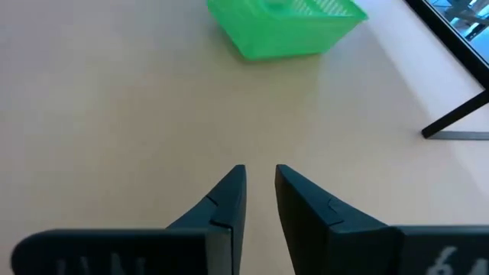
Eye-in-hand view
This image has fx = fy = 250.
**Lining up with the green basket at (273,27) — what's the left/right and up/down move for the gripper?**
right: 13 millimeters / up: 70 millimeters

**What's the camera's distance to the green basket at (273,27)?**
207 millimeters

